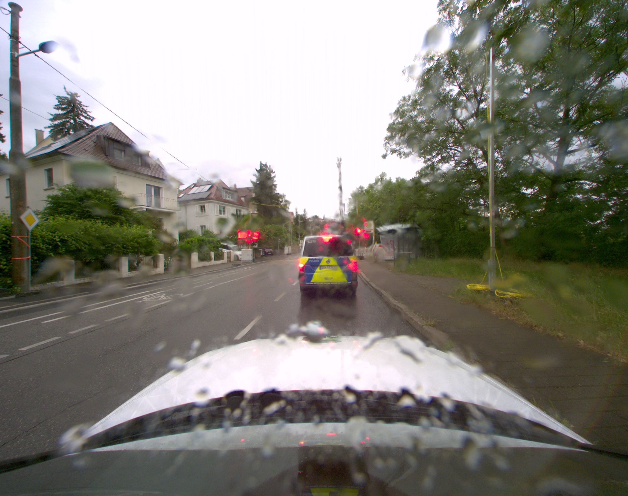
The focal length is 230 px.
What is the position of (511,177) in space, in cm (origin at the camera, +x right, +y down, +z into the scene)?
(817, -288, 993)

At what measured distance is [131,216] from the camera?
14.9 metres

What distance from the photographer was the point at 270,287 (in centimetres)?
930

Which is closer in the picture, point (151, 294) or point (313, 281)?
point (313, 281)

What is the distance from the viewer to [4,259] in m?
7.58

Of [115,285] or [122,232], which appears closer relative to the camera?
[115,285]

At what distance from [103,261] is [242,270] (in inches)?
285

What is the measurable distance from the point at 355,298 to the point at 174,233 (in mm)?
23529

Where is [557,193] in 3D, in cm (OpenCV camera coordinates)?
(1189, -262, 1169)

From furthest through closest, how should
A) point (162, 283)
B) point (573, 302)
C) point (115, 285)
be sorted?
1. point (162, 283)
2. point (115, 285)
3. point (573, 302)

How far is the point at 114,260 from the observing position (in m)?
11.7

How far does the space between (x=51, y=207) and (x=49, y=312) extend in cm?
1229

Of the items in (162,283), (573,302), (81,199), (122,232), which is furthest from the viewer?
(81,199)

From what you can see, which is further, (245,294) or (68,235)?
(68,235)

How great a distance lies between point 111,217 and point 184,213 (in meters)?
23.4

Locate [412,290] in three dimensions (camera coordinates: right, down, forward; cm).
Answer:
(290, 134, 723)

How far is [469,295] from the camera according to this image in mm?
5338

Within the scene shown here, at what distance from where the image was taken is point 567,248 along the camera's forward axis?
11.9 meters

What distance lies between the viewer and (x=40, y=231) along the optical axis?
839 cm

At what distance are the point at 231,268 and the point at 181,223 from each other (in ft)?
79.1

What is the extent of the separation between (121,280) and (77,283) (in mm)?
1875

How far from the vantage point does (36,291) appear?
25.1ft

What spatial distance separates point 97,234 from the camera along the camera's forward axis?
10408mm
